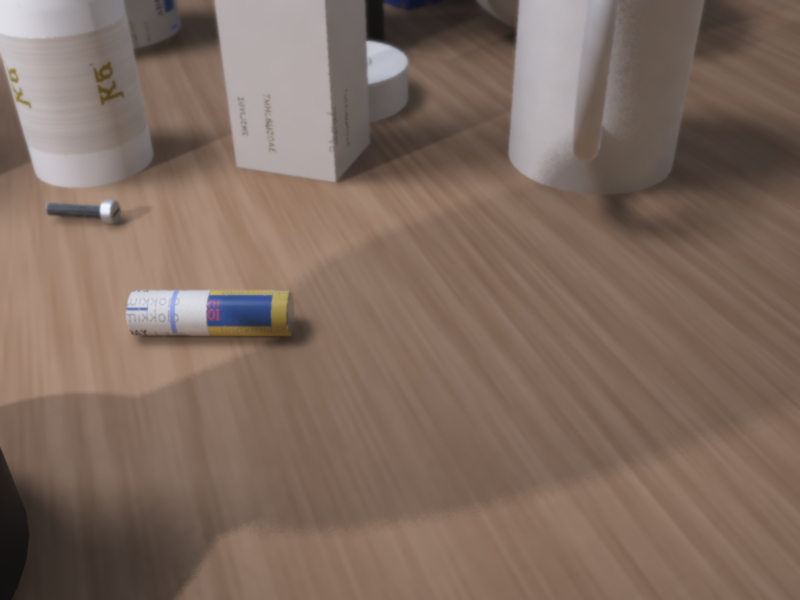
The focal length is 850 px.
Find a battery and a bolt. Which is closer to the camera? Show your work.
Battery: pixel (210, 313), depth ≈ 26.0 cm
Bolt: pixel (92, 211), depth ≈ 32.4 cm
Comparison: 26.0 < 32.4
Answer: battery
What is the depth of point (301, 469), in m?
0.223
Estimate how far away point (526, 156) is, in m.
0.353
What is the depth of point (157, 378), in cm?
25.3
